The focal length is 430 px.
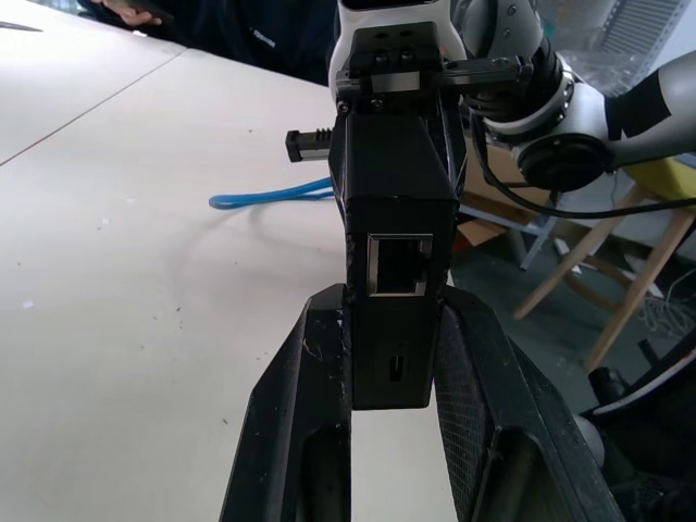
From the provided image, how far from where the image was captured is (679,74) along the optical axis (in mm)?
280

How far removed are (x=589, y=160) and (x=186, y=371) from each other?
29.5cm

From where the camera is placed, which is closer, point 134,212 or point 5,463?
point 5,463

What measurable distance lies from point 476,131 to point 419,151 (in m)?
0.226

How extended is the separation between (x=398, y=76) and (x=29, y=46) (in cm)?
53.3

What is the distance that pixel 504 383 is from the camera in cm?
6.4

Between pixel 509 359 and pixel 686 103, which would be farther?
pixel 686 103

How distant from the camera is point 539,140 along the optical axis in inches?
11.71

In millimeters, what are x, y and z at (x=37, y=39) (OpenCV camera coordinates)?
(-369, -267, 502)

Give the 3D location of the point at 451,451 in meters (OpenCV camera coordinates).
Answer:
(0.019, 0.035, 0.080)

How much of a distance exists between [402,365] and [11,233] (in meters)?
0.278

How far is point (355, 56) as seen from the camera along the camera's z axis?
156 mm

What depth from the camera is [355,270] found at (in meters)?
0.085

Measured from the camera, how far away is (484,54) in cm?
24.6

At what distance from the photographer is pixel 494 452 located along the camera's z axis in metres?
0.060

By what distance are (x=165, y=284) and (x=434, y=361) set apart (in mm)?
218

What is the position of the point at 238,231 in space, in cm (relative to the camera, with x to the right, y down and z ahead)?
(-8.4, -2.5, 32.9)

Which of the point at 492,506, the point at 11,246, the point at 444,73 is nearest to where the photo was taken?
the point at 492,506

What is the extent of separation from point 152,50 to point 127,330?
0.531 meters

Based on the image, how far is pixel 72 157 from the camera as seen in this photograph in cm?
33.8

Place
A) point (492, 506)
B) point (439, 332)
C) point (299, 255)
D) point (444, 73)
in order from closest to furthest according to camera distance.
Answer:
1. point (492, 506)
2. point (439, 332)
3. point (444, 73)
4. point (299, 255)

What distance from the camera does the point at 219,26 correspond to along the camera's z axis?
0.745m

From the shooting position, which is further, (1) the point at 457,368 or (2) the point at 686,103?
(2) the point at 686,103
